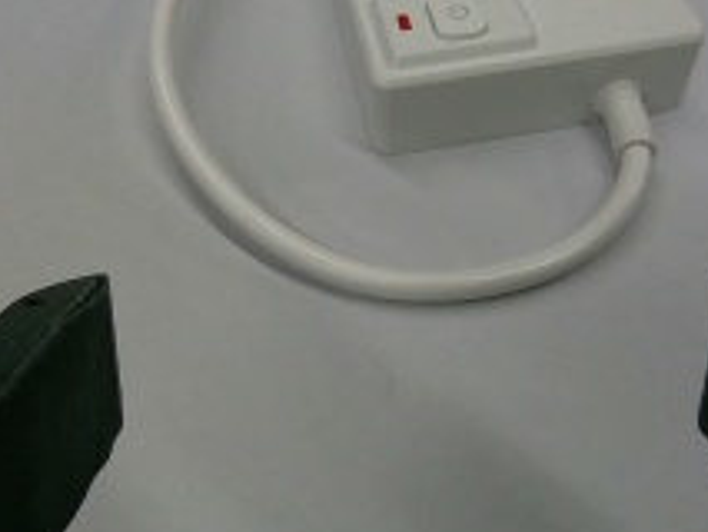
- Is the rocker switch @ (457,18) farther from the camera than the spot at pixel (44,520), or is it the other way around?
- The rocker switch @ (457,18)
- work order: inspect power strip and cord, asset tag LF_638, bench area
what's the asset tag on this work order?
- the asset tag is LF_638.
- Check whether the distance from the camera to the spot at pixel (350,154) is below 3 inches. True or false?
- False
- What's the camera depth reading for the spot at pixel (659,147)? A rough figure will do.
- 8 inches
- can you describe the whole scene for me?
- a white plastic unit that looks like a power strip sits at the top of a plain pale surface, with a power button and a small red spot on it. a thick white cable comes out of its right end and curves round to the left. dark gripper fingers poke in at the left and right edges.
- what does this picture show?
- it shows part of a white power-strip-like box with a curved white cable on a light grey surface, seen between dark gripper fingers.
